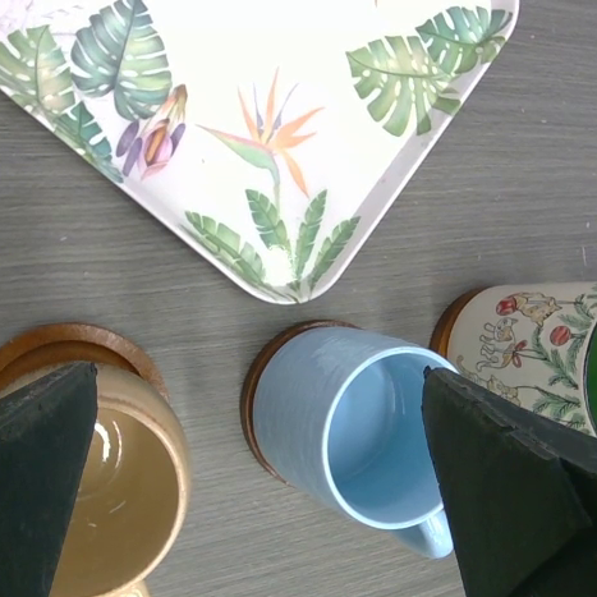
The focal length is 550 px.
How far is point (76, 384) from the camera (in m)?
0.134
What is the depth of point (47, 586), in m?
0.118
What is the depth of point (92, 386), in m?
0.147
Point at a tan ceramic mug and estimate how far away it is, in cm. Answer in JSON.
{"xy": [129, 510], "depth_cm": 25.6}
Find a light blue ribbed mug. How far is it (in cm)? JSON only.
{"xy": [370, 482], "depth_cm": 32.5}
